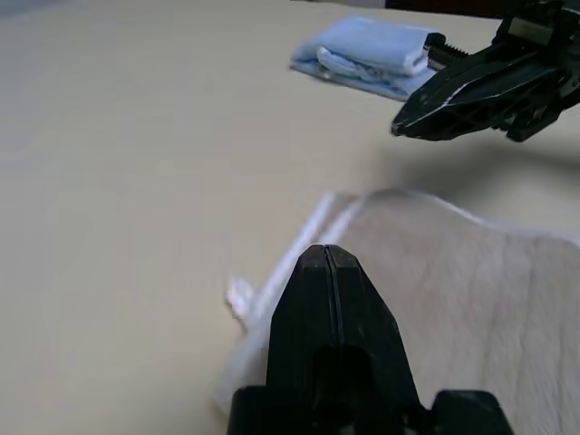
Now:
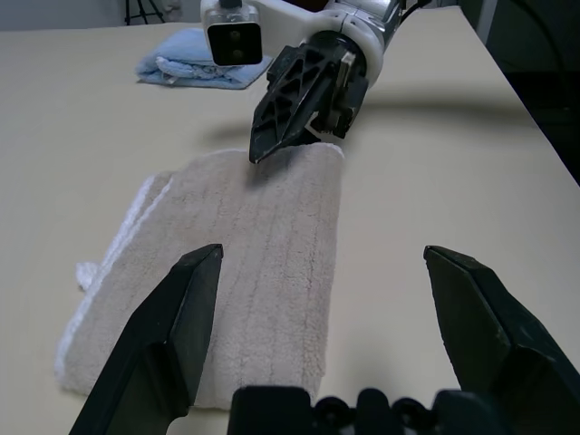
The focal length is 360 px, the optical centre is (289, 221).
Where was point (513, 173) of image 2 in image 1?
out of view
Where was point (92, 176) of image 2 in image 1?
[232, 171]
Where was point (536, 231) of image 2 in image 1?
out of view
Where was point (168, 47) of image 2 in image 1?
[333, 37]
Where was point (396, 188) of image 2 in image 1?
out of view
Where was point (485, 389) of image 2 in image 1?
on the gripper
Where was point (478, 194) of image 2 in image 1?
out of view
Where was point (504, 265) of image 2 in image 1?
out of view
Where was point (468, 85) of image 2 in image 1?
out of view
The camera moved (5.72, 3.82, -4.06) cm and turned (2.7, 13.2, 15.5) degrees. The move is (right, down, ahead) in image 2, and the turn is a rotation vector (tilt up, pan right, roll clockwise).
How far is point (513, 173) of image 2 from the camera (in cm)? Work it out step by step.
Same point in image 1: out of view, so can't triangulate
Depth by eye ~ 28.1 cm
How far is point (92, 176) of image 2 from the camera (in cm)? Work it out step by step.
Same point in image 1: (232, 171)
Lens distortion: small
Corrected for the turn = (232, 171) rotated by (-2.7, -13.2, -15.5) degrees = (134, 215)
Parallax in x = 134 - 92 = 42 px
Pixels from centre = 134 - 289 = -155 px
Depth = (focal length * move right - pixels from centre * move ahead) / parallax = (360 * 5.72 - (-155) * (-4.06)) / 42 = (2059.2 - 629.3) / 42 = 1429.9 / 42 = 34.0 cm
